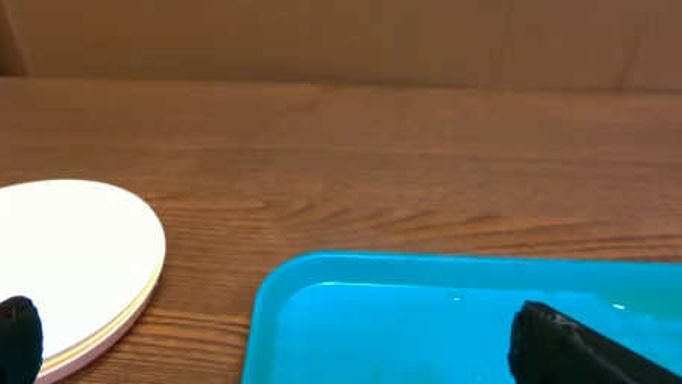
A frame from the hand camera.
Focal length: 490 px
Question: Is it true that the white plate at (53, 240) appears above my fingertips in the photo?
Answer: yes

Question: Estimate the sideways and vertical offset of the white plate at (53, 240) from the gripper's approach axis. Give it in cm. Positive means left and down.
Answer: [16.6, 14.5]

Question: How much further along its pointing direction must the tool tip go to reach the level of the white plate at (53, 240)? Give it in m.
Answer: 0.223

